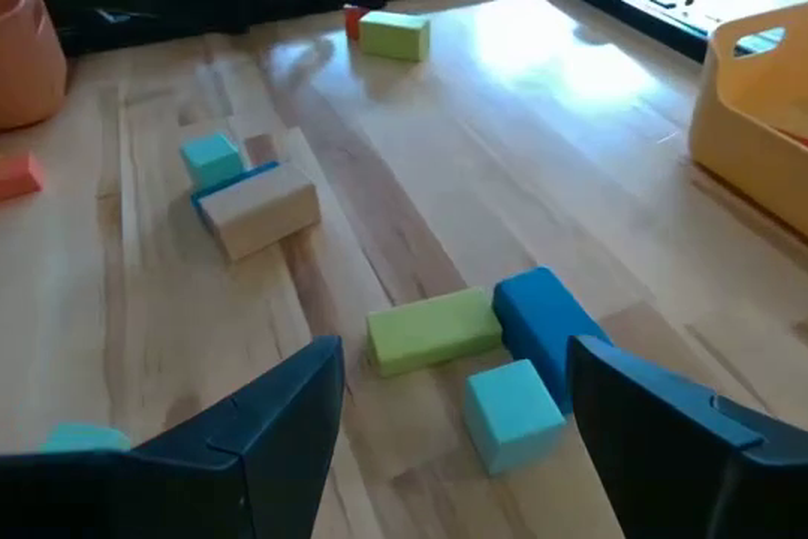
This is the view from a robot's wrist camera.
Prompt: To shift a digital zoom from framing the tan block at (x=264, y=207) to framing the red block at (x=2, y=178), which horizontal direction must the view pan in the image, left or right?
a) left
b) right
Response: a

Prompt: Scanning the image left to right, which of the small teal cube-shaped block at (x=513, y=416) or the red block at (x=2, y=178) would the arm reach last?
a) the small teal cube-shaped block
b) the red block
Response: a

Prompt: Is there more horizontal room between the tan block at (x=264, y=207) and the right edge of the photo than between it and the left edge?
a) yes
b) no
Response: a

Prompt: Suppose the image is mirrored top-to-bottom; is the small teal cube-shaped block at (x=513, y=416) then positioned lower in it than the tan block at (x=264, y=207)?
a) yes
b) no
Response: b

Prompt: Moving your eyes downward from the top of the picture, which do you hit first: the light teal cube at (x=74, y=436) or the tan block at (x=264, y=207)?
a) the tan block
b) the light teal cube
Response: a

